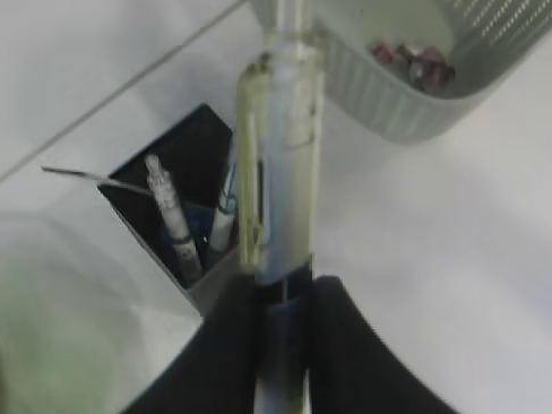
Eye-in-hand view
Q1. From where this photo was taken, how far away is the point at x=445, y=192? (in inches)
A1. ~15.8 inches

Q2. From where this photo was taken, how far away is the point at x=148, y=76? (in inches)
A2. ~16.7 inches

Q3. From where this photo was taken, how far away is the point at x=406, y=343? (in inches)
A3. ~14.4 inches

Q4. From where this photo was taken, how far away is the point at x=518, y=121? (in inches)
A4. ~16.7 inches

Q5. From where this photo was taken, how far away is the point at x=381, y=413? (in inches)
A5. ~2.9 inches

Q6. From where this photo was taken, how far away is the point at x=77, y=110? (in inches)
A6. ~16.2 inches

